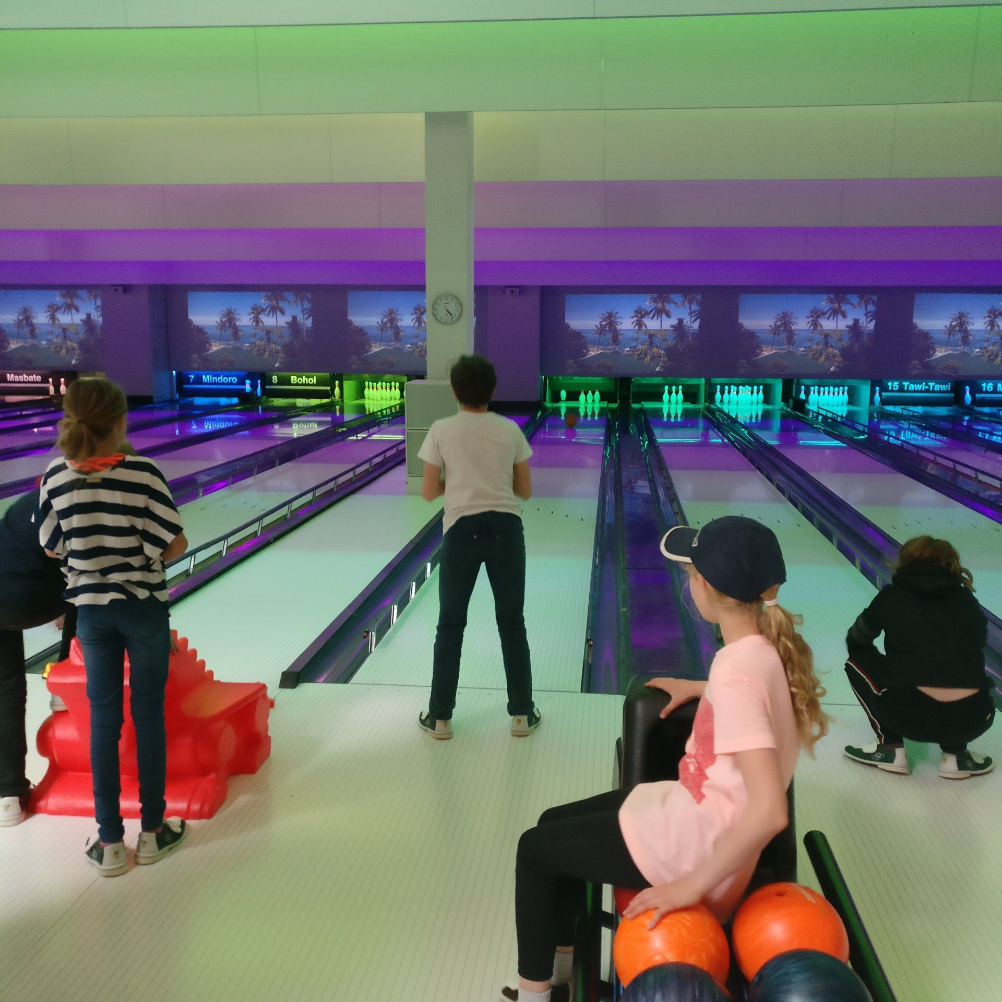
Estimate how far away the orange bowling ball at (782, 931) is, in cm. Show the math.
Edges: (732, 934), (847, 934)
Real size ≈ 16.9 cm
Size in pixels = 847 − 732 = 115 px
Focal length ≈ 910 px
Depth = focal length × real size / size in pixels = 910 × 16.9 / 115 = 133.7 cm
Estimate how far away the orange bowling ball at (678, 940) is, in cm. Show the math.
Edges: (613, 946), (729, 947)
Real size ≈ 16.6 cm
Size in pixels = √((729 − 613)² + (947 − 946)²) = 116 px
Depth = focal length × real size / size in pixels = 910 × 16.6 / 116 = 130.2 cm
